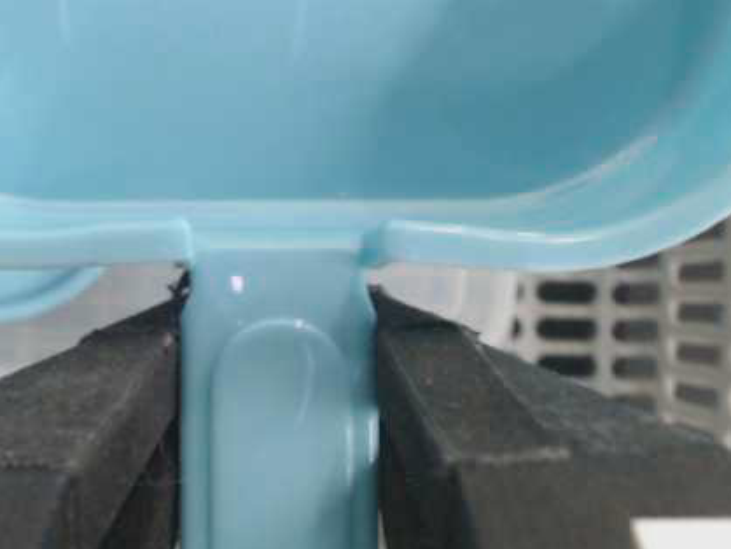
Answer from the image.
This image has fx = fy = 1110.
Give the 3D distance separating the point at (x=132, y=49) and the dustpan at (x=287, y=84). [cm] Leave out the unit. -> 2.4
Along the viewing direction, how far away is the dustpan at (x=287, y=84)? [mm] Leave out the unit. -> 171
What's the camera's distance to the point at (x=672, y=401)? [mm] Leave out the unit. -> 402
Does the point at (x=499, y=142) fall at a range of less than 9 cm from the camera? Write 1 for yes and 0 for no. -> 0
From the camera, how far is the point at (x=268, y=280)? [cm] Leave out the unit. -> 13.6
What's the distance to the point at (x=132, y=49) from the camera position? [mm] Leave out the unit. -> 168
